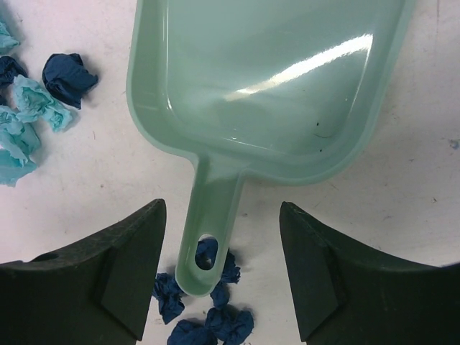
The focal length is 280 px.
### Tell me the sideways offset of the green dustpan at (262, 89) relative to the end effector.
Right: 2.3 centimetres

### In this picture, how far from the camera is the green dustpan at (262, 89)?
Approx. 16.7 centimetres

